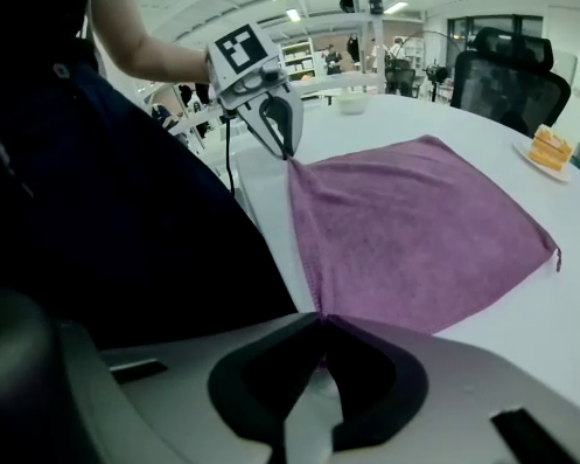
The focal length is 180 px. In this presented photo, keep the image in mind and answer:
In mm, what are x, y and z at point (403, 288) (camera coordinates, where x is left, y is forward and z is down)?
(-95, 127, 50)

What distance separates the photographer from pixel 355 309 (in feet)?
0.454

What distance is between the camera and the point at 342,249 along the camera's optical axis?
0.169 meters

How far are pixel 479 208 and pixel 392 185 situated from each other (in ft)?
0.380

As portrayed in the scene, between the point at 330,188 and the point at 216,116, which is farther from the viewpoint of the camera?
the point at 216,116

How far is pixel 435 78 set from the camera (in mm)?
879

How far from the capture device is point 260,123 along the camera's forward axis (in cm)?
23.3

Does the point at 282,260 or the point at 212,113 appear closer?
the point at 282,260

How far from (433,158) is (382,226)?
0.178 m

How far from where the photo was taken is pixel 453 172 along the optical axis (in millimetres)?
180

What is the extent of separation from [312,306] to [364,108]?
0.543 metres

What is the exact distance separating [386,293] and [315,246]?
83 mm

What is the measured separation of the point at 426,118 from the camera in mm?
310

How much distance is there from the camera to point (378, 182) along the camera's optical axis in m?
0.210

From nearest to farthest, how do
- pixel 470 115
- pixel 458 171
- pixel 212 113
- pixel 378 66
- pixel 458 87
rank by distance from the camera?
1. pixel 458 171
2. pixel 470 115
3. pixel 458 87
4. pixel 378 66
5. pixel 212 113

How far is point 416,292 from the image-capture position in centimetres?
12.0

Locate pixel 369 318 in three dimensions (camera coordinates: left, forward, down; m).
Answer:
(-0.065, 0.130, 0.074)

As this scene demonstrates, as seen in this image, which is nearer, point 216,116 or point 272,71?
point 272,71

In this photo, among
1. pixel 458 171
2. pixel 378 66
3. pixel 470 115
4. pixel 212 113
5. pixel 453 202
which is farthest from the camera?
pixel 212 113

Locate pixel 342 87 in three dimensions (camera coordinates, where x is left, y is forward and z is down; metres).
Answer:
(-0.330, 0.966, -1.019)

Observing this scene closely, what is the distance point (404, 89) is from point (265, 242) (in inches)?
138.08

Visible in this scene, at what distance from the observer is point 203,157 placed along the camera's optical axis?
186.9cm

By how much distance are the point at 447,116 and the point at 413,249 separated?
47.7 cm
